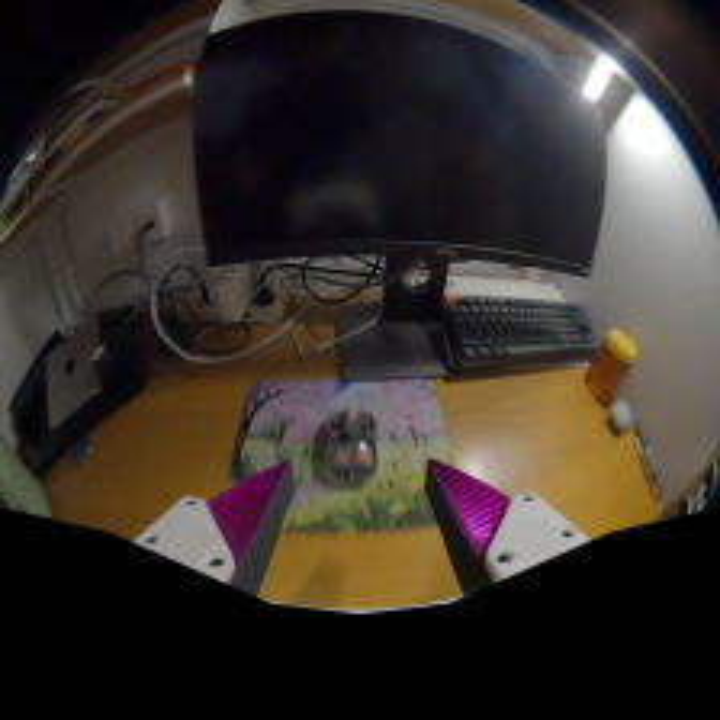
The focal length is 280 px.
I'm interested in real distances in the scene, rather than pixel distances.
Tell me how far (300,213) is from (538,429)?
41.7 centimetres

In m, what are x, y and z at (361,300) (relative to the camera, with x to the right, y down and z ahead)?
(0.002, -0.116, 0.552)

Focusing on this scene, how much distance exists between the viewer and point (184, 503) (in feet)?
0.296

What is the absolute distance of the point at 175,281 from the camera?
51.2cm

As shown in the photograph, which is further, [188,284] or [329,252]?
[188,284]

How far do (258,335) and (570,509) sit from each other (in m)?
0.561

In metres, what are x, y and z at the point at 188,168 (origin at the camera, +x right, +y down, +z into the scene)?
(-0.333, -0.367, 0.363)

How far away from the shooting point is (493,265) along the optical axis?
604 millimetres

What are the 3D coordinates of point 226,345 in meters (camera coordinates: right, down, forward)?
(-0.233, -0.023, 0.452)

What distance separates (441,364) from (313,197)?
0.296 meters

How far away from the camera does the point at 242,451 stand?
310 mm

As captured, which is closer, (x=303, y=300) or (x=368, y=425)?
(x=368, y=425)

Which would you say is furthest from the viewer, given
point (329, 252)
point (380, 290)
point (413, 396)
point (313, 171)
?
point (380, 290)

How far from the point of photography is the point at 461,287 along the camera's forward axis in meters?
0.509

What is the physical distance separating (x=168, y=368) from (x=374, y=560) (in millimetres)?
431

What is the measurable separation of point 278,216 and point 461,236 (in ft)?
0.672

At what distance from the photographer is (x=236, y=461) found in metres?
0.299

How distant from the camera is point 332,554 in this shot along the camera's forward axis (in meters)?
0.231

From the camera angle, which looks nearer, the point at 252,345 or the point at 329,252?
the point at 329,252

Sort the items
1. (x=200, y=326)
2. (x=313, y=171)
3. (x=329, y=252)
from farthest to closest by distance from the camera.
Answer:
(x=200, y=326) → (x=329, y=252) → (x=313, y=171)

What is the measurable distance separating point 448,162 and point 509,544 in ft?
1.042

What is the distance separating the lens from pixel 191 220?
0.441m

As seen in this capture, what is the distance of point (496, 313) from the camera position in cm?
42.8
